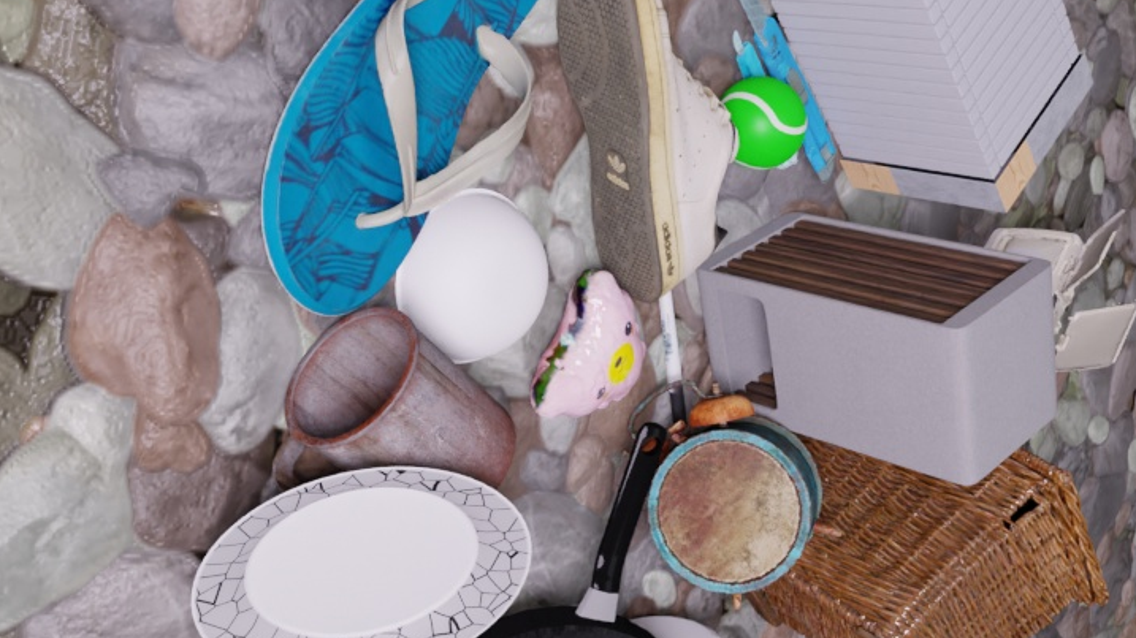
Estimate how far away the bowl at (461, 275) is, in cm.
88.7
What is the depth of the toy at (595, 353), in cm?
96.0
